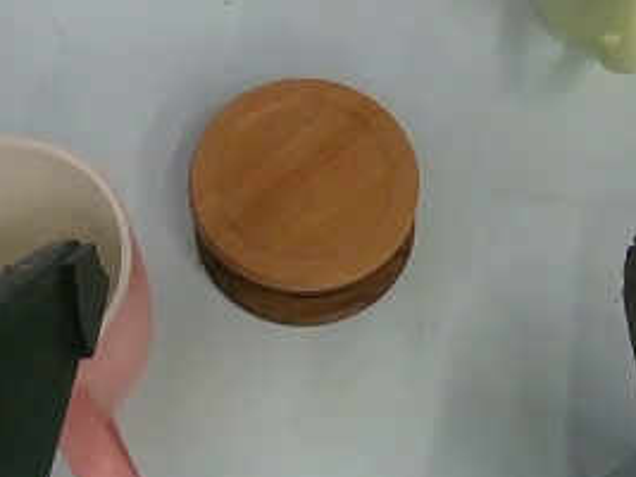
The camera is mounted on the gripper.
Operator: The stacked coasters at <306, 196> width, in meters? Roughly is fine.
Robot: About 0.09 m.
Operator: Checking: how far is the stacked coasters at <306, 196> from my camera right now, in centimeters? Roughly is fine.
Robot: Estimated at 36 cm.
